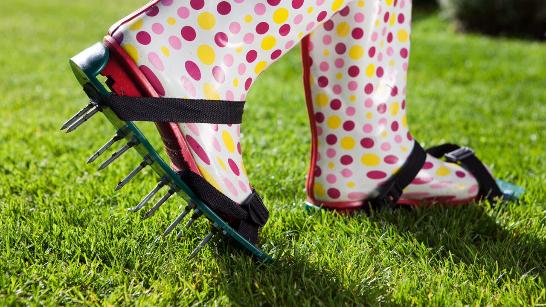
Taking its longest dimension, the metal spike at 119,153 measures about 0.050m.
Edge to edge, the black nylon strap at 172,109 spans 0.023m.
The distance between the lens and the metal spike at 119,153 is 0.650m.
